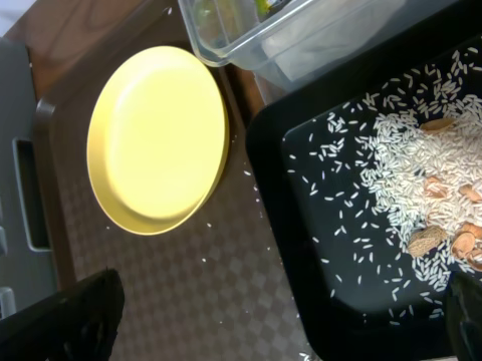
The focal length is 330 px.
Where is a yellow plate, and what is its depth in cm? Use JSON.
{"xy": [158, 134], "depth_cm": 33.2}
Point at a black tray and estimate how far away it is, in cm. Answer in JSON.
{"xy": [352, 334], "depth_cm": 23.8}
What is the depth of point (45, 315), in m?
0.066
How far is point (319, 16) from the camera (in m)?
0.182
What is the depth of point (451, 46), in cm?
21.6
